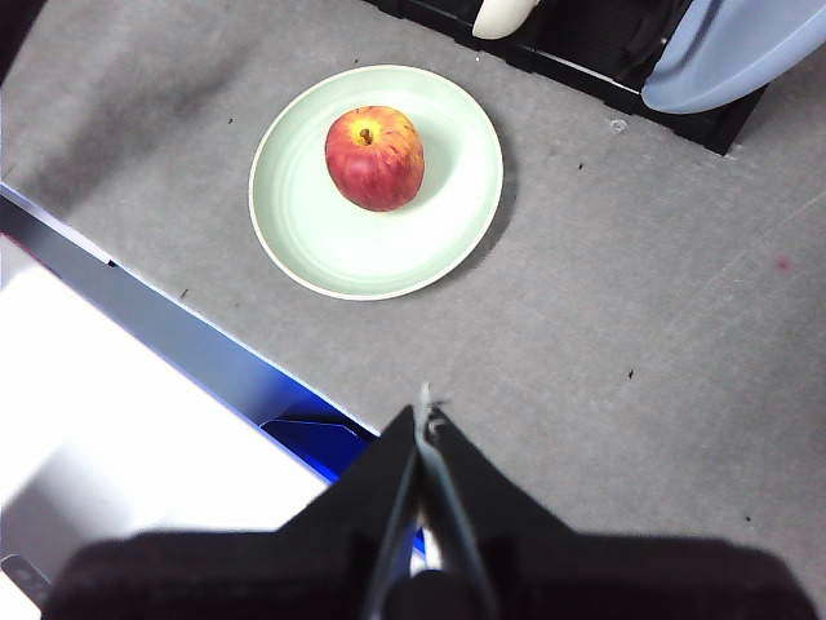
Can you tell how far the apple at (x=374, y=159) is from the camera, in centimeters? 40.0
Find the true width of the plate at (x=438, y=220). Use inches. 7.8
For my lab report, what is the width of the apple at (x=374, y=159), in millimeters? 70
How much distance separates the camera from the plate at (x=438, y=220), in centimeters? 45.3
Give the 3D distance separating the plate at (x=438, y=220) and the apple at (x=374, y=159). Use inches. 3.0
